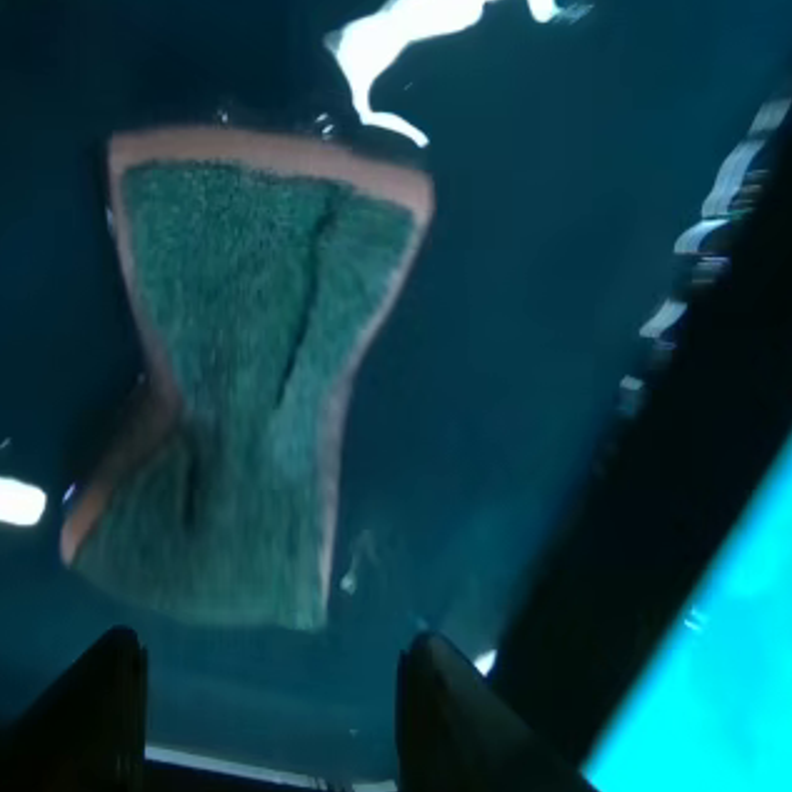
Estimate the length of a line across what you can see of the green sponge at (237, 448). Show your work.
Actual span ~ 9.5 cm
Opposite edges: (216, 625), (276, 131)
Apparent span = sqrt((276 - 216)**2 + (625 - 131)**2) = 498 px
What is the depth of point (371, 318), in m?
0.14
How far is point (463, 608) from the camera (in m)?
0.19
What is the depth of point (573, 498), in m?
0.18
